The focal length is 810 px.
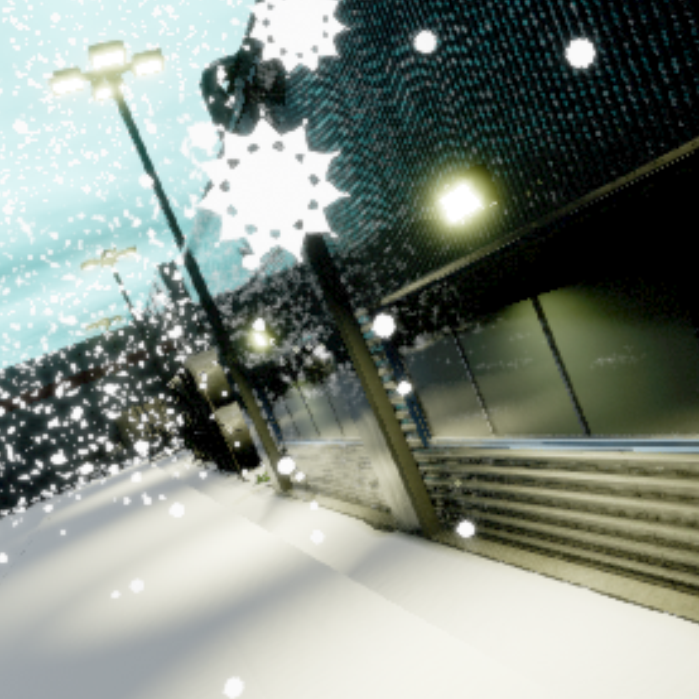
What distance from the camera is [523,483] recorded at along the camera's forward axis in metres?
6.48

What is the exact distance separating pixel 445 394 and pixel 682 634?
11.8ft

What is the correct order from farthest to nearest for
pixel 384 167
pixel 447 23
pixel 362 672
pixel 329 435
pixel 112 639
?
pixel 329 435 → pixel 112 639 → pixel 384 167 → pixel 362 672 → pixel 447 23

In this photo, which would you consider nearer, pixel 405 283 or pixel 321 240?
pixel 405 283

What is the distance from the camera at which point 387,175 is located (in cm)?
670

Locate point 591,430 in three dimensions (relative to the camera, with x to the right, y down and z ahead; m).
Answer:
(1.71, 0.56, 5.44)

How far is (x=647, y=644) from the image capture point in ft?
14.8

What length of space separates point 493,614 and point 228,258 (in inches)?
353

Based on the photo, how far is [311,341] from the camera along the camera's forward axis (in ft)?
36.6

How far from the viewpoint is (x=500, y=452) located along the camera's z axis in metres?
6.67

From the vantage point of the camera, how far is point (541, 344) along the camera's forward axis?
5.65 m

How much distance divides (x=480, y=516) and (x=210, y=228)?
8.11 meters

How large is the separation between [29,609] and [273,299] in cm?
738

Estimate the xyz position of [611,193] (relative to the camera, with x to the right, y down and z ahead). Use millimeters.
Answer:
(1419, -841, 4208)

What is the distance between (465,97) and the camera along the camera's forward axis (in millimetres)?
5155

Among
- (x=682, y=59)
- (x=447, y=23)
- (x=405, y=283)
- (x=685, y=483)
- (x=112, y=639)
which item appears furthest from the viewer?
(x=112, y=639)

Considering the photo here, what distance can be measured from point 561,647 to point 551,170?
298 cm

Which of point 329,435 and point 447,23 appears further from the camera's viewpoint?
point 329,435

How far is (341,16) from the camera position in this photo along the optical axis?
20.9ft

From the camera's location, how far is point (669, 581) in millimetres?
4984

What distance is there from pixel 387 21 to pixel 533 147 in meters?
1.73

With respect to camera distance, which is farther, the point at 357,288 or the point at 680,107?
the point at 357,288

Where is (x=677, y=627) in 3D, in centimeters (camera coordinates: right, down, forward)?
(197, 166, 455)
